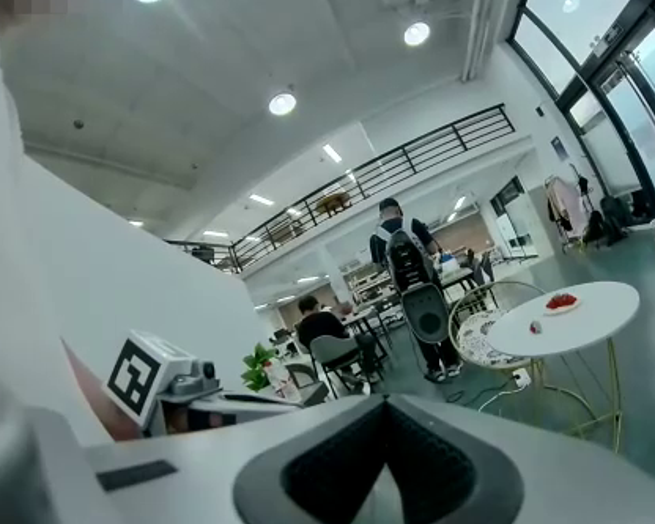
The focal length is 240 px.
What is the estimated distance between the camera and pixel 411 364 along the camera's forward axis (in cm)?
250.4

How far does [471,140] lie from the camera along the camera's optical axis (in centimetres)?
433.1

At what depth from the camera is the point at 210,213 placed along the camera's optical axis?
6.453 metres

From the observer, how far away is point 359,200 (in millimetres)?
5394

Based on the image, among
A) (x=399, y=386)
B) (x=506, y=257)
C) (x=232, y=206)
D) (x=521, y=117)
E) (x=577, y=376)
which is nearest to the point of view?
(x=577, y=376)

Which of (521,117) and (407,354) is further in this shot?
(521,117)

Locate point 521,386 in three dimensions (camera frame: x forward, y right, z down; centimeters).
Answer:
(102.5, 116.1, 77.5)

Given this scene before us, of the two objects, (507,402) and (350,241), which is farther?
(350,241)

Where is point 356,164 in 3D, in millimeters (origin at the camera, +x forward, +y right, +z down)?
(5645, 636, -2389)

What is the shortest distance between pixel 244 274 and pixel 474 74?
7566 mm

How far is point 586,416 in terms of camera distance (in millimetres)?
533

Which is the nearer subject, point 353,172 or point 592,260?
point 592,260

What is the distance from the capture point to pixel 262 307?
20.636 ft

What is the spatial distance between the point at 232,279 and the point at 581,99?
6.685m

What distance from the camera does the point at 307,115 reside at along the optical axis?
520.5 cm

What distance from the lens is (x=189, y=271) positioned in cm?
326.3

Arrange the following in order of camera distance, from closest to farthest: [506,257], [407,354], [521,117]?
1. [407,354]
2. [521,117]
3. [506,257]

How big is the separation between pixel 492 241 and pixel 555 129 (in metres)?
3.227

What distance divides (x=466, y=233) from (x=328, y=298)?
4068 millimetres

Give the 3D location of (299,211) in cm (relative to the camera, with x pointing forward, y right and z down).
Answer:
(612.1, -71.0, -126.4)

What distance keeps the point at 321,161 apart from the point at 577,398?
6.334 meters

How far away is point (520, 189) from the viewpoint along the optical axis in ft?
15.780

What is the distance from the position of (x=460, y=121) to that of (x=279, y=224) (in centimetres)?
503.2
